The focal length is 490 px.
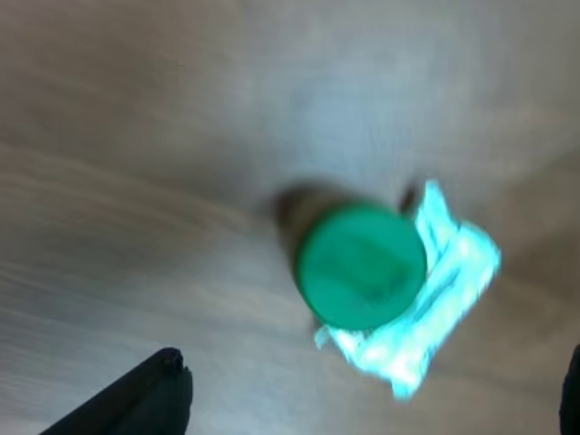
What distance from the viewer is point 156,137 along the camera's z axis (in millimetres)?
298

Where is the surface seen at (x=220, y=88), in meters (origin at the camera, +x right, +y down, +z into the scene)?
(-0.041, -0.077, 0.297)

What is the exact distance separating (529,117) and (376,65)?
11.6 cm

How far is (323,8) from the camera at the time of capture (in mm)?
295

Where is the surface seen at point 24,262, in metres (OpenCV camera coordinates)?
(-0.152, 0.026, 0.303)

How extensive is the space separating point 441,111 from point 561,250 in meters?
0.14

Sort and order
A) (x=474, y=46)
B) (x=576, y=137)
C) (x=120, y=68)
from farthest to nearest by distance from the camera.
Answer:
(x=576, y=137) > (x=474, y=46) > (x=120, y=68)

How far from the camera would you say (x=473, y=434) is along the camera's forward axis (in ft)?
1.20

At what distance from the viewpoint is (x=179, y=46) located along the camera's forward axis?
290 millimetres

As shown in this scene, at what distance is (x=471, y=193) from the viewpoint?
0.33 meters

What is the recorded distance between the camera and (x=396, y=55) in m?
0.31

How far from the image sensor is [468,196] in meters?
0.33

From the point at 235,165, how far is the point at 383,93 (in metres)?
0.10

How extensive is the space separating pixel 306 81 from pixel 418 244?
12.7cm

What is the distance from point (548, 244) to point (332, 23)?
0.723 ft

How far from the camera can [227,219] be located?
1.024 ft

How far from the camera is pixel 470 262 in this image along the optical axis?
0.30 m

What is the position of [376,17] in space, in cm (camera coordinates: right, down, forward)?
(5.4, -12.5, 30.0)

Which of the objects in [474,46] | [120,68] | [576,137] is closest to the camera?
[120,68]

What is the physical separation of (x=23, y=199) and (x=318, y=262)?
0.18 m

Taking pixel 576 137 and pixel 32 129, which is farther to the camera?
pixel 576 137

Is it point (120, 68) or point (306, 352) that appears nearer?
point (120, 68)

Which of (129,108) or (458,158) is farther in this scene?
(458,158)
